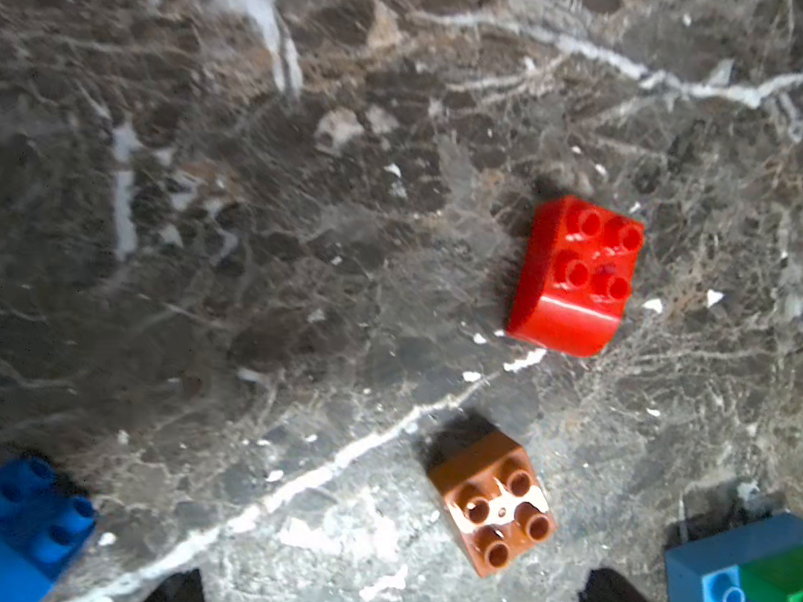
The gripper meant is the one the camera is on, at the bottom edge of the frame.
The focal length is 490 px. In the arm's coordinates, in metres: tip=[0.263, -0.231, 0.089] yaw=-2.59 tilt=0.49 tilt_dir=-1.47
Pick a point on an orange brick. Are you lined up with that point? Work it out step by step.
Orange brick: pixel (492, 500)
Spot straight below the gripper: (336, 463)
Error right in the picture ~ 0.049 m
Error up in the picture ~ -0.009 m
Picture right, in the arm's axes = (cos(yaw), sin(yaw)) = (cos(-2.59), sin(-2.59)) = (-0.852, -0.524)
Picture up, in the arm's axes = (-sin(yaw), cos(yaw)) = (0.524, -0.852)
Move = error right * picture right + error up * picture up = 0.049 * (-0.852, -0.524) + (-0.009) * (0.524, -0.852) = (-0.046, -0.018) m
Goal = tip + move = (0.263, -0.231) + (-0.046, -0.018) = (0.217, -0.249) m
Distance to move = sqrt((-0.046)**2 + (-0.018)**2) = 0.049 m
Lined up (within 0.02 m)? 0.049 >= 0.02, so no
